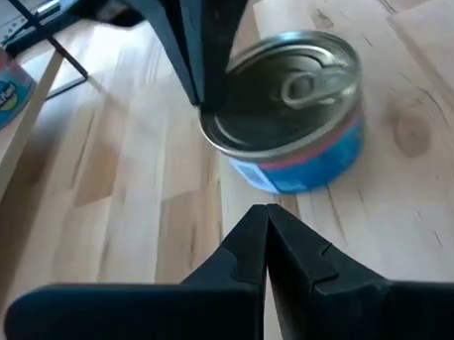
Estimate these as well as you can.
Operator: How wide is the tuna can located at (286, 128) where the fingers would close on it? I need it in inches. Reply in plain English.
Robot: The width across the tuna can located at (286, 128) works out to 3.0 inches.
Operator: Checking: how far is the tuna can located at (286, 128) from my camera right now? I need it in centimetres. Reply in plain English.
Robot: From the lens, the tuna can located at (286, 128) is about 15.1 centimetres away.
